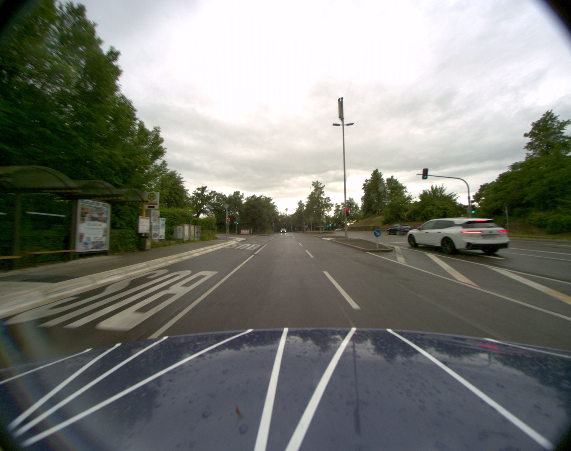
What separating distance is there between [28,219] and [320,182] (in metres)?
43.5

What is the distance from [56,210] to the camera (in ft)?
25.1

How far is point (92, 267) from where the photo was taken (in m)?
7.03

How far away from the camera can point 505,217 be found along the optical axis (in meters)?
22.1

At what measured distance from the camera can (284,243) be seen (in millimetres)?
19142

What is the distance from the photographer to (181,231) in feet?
51.0

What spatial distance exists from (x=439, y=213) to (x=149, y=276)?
34075mm

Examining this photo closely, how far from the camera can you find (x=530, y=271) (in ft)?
20.9

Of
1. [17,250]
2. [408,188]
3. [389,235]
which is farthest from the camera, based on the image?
[408,188]

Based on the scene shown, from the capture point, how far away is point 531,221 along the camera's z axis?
699 inches

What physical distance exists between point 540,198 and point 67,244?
1264 inches

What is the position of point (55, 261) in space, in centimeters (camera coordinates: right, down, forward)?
(-803, 118, 697)

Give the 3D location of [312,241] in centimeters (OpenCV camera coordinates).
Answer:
(271, 143, 2115)

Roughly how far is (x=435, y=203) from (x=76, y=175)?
37.8 metres

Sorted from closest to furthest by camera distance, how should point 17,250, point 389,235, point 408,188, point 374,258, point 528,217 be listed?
1. point 17,250
2. point 374,258
3. point 528,217
4. point 389,235
5. point 408,188

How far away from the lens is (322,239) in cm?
2399

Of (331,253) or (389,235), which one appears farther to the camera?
(389,235)

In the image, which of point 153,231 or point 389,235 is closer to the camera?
point 153,231

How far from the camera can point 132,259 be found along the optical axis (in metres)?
8.66

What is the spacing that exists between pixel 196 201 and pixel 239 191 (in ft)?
32.0

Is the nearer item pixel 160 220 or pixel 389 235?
pixel 160 220

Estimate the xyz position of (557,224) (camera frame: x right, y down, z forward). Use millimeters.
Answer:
(20530, -266, 15207)

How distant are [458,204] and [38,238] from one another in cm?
4336
